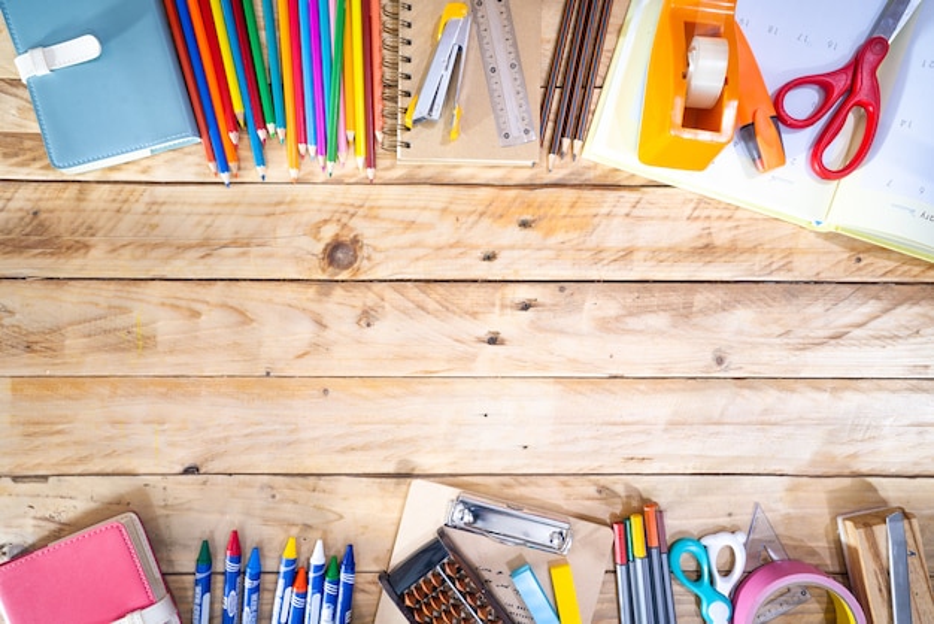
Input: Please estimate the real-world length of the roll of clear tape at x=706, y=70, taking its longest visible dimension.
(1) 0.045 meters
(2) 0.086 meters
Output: (1)
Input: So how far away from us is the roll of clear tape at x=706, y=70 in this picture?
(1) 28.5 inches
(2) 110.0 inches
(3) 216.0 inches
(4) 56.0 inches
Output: (1)
